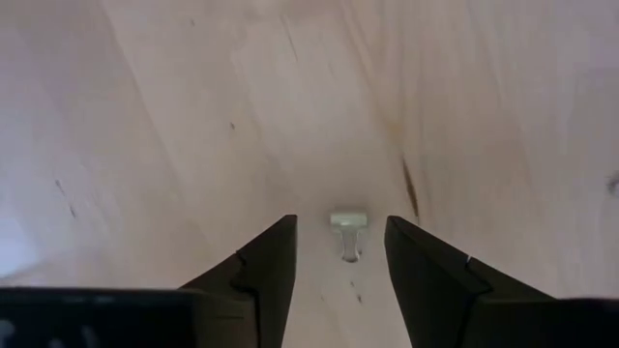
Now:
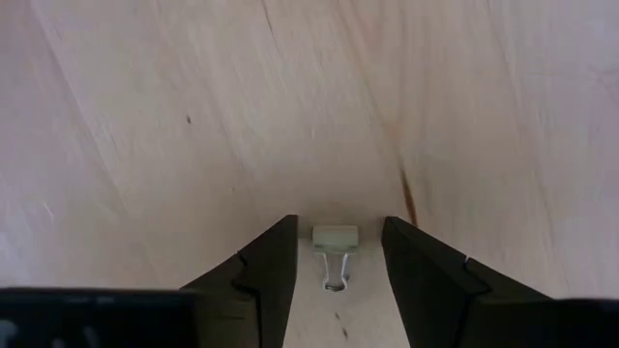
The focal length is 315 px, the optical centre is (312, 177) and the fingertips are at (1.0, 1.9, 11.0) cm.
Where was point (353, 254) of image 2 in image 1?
[364, 232]
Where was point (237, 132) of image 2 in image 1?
[269, 136]
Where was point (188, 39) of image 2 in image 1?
[230, 60]
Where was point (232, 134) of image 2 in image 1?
[266, 138]
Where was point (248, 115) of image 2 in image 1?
[278, 121]
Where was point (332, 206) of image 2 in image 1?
[345, 194]
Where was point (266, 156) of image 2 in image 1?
[292, 154]
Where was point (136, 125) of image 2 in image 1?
[193, 130]
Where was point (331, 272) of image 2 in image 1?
[346, 246]
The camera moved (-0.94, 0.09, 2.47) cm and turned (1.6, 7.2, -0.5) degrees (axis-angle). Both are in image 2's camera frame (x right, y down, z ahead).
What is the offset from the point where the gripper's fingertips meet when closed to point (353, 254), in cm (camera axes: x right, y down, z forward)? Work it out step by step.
Match in image 1: (364, 232)
Lens distortion: small
Without the rotation = (364, 232) rotated by (-1.6, -7.2, 0.5) degrees = (324, 241)
Disparity in x = 324 − 353 = -29 px
Pixels from centre = 324 − 312 = 12 px
Depth = (focal length × move right − pixels from centre × move ahead) ÷ disparity = (315 × (-0.94) − 12 × 2.47) ÷ (-29) = (-296.1 − 29.64) ÷ (-29) = -325.74 ÷ (-29) = 11.2 cm
Right of the camera = (x − centre x) × depth ÷ focal length = (353 − 312) × 11.2 ÷ 315 = 1.5 cm
Down from the camera = (y − centre y) × depth ÷ focal length = (254 − 177) × 11.2 ÷ 315 = 2.7 cm
Offset = (right, down, depth) − fingertips = (1.5, 2.7, 11.2) − (1.0, 1.9, 11.0) = (0.5, 0.8, 0.2) cm
Would the fingertips close on that exact spot? yes
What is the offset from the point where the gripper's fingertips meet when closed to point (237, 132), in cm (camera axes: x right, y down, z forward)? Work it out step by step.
Match in image 1: (269, 136)
Lens distortion: small
Without the rotation = (269, 136) rotated by (-1.6, -7.2, 0.5) degrees = (228, 143)
Disparity in y = 143 − 132 = 11 px
Pixels from centre = 143 − 177 = -34 px
Depth = (focal length × move down − pixels from centre × move ahead) ÷ disparity = (315 × 0.09 − (-34) × 2.47) ÷ 11 = (28.35 − (-83.98)) ÷ 11 = 112.33 ÷ 11 = 10.2 cm
Right of the camera = (x − centre x) × depth ÷ focal length = (237 − 312) × 10.2 ÷ 315 = -2.4 cm
Down from the camera = (y − centre y) × depth ÷ focal length = (132 − 177) × 10.2 ÷ 315 = -1.5 cm
Offset = (right, down, depth) − fingertips = (-2.4, -1.5, 10.2) − (1.0, 1.9, 11.0) = (-3.4, -3.4, -0.8) cm
Would the fingertips close on that exact spot? no
